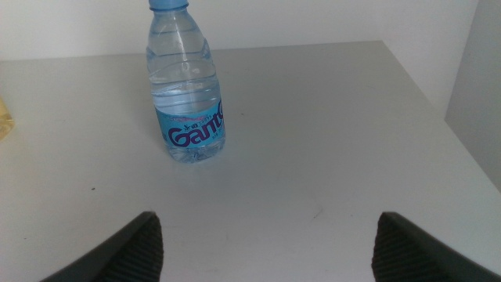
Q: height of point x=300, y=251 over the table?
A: 0 centimeters.
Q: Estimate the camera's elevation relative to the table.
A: 22 centimeters.
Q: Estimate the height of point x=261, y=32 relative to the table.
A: 3 centimeters.
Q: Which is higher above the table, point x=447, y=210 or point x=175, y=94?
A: Point x=175, y=94.
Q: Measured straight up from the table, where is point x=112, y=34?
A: 4 centimeters.
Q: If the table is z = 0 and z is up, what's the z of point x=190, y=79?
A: 9 centimeters.
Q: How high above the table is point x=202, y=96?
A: 8 centimeters.
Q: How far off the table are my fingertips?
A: 13 centimeters.
